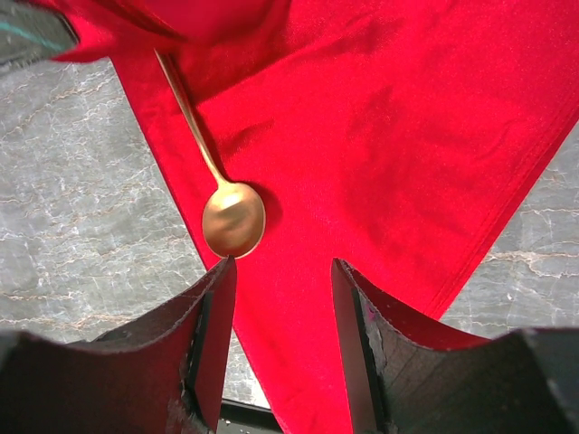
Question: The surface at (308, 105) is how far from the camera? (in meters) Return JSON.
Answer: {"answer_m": 0.216}

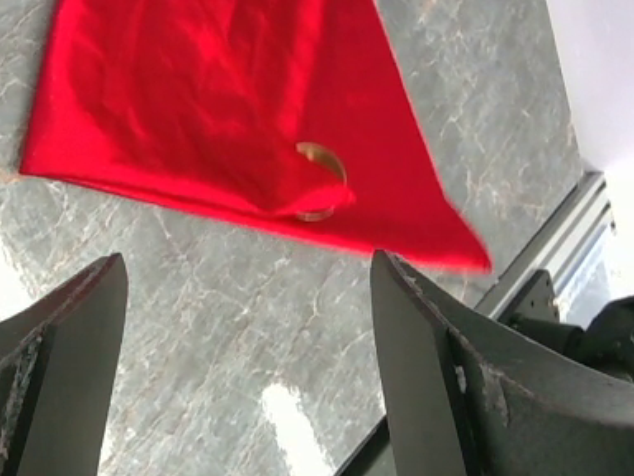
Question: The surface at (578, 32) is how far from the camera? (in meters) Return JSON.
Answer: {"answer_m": 0.752}

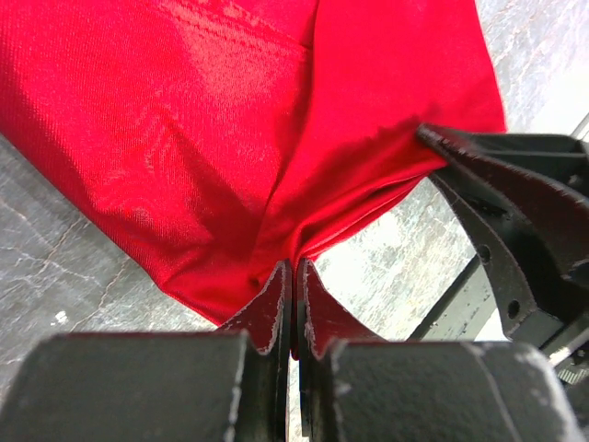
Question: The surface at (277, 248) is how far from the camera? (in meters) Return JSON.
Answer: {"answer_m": 0.167}

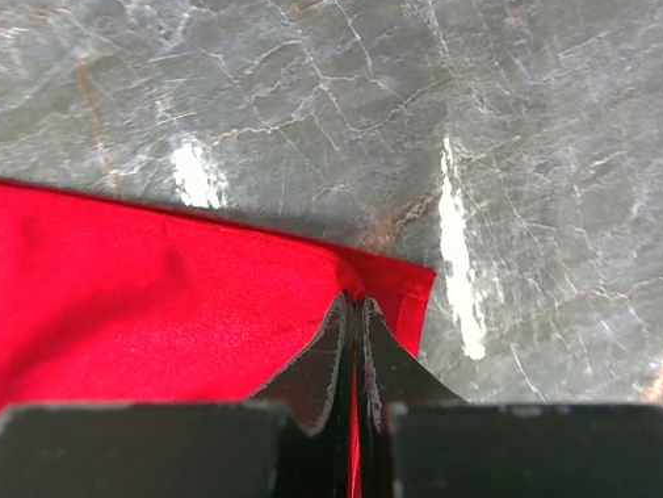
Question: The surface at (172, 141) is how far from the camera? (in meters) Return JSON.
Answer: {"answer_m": 0.159}

